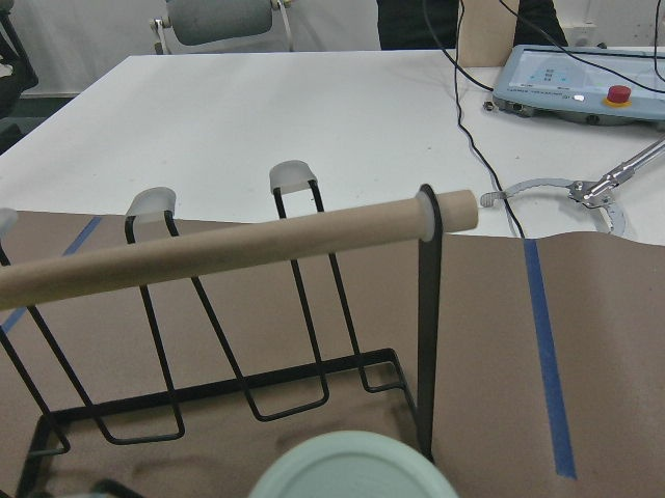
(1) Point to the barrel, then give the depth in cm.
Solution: I can't tell, because I don't see any barrel.
(2) Which has the larger distance to the camera, the wooden dowel at x=240, y=250 or the spot at pixel x=104, y=305?
Solution: The spot at pixel x=104, y=305.
(3) Depth of the spot at pixel x=112, y=236 from the viewer in cm?
Solution: 45.4 centimetres.
